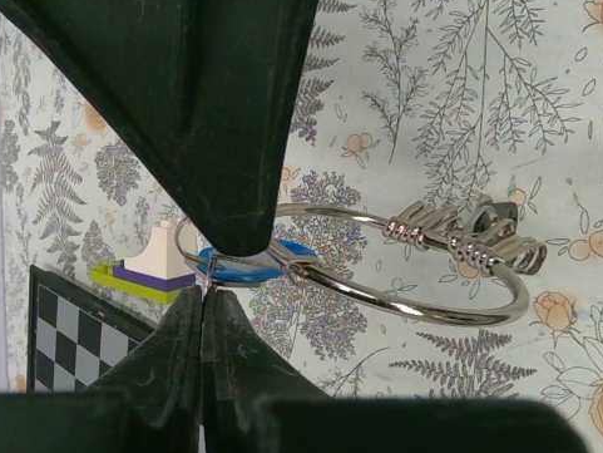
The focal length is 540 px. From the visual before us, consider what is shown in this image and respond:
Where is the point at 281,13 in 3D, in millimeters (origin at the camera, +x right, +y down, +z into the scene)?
(-4, -41, 105)

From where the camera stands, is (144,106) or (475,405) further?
(144,106)

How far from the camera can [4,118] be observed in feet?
1.800

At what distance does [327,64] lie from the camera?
0.332 metres

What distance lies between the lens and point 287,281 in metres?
0.360

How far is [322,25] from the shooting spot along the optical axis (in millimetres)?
332

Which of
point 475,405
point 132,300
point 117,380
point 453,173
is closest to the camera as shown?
point 475,405

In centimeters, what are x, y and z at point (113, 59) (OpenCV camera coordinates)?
(-3.8, -3.4, 10.4)

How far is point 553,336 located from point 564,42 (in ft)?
0.459

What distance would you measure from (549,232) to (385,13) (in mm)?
145

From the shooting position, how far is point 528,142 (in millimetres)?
280

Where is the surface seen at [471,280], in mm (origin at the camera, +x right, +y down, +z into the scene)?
(88, 29, 301)

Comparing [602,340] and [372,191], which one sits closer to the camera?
[602,340]

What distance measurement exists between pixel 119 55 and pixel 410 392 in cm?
27.6

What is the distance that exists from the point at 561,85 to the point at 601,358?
0.128m

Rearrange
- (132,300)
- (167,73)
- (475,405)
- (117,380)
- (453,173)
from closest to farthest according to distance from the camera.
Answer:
(475,405) < (117,380) < (167,73) < (453,173) < (132,300)

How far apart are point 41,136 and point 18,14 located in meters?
0.468

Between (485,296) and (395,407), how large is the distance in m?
0.280

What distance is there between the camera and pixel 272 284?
1.220 feet

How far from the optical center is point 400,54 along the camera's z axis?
308 millimetres

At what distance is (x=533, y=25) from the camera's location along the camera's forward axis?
0.274 m

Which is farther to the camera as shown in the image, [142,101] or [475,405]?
[142,101]

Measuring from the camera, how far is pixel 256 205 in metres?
0.122
